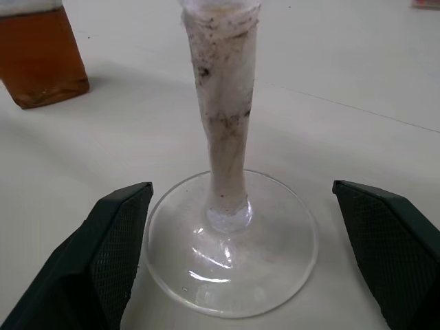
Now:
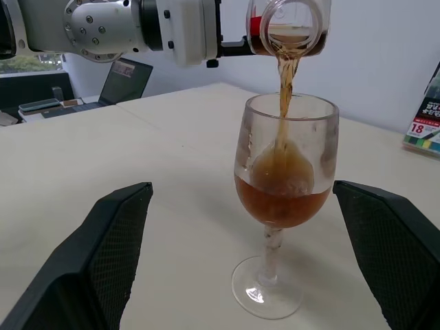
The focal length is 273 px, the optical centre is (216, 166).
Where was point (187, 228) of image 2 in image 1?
[81, 143]
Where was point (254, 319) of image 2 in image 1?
[211, 298]
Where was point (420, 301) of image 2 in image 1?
on the gripper
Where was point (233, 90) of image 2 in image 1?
out of view
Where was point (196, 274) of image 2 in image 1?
hidden
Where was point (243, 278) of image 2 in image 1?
[183, 214]
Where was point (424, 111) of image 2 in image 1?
out of view
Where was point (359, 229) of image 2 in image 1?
on the gripper
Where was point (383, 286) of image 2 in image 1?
on the gripper
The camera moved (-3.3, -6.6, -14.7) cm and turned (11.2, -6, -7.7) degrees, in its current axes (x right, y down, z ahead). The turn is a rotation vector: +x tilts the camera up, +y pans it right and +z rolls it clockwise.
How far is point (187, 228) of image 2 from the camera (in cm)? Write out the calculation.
In image 1: (81, 143)
Lens distortion: small
Without the rotation = (81, 143) rotated by (-11.2, 6, 7.7) degrees = (116, 181)
Parallax in x = 116 - 187 = -71 px
Pixels from centre = 116 - 216 = -100 px
Depth = (focal length * move right - pixels from centre * move ahead) / parallax = (273 * (-3.3) - (-100) * (-14.7)) / (-71) = (-900.9 - 1470) / (-71) = -2370.9 / (-71) = 33.4 cm
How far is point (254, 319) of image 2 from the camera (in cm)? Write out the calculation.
In image 1: (211, 298)
Lens distortion: small
Without the rotation = (211, 298) rotated by (-11.2, 6, 7.7) degrees = (217, 371)
Parallax in y = 371 - 319 = 52 px
Pixels from centre = 371 - 166 = 205 px
Depth = (focal length * move down - pixels from centre * move ahead) / parallax = (273 * (-6.6) - 205 * (-14.7)) / 52 = (-1801.8 - (-3013.5)) / 52 = 1211.7 / 52 = 23.3 cm
